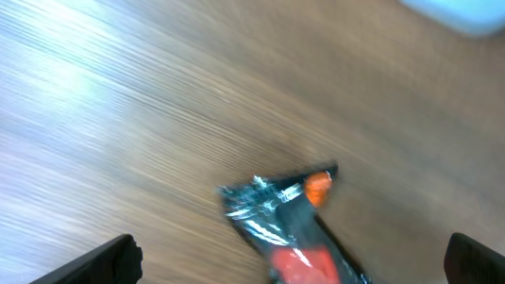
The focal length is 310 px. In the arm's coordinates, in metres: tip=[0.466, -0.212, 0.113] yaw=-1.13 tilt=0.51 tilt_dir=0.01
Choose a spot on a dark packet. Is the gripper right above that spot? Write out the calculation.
Dark packet: at (321, 282)
Where the gripper would land: (255, 196)
Offset right in the picture ≈ 0.045 m
Offset up in the picture ≈ -0.060 m
Picture right, in the arm's axes = (cos(yaw), sin(yaw)) = (cos(-1.13), sin(-1.13)) = (0.427, -0.904)
Picture up, in the arm's axes = (-sin(yaw), cos(yaw)) = (0.904, 0.427)
Move = offset right × picture right + offset up × picture up = 0.045 × (0.427, -0.904) + (-0.060) × (0.904, 0.427) = (-0.035, -0.066) m
New position = tip + move = (0.466, -0.212) + (-0.035, -0.066) = (0.431, -0.278) m
Length of the move = √((-0.035)² + (-0.066)²) = 0.075 m
Lined up (within 0.02 m)? 0.075 ≥ 0.02, so no
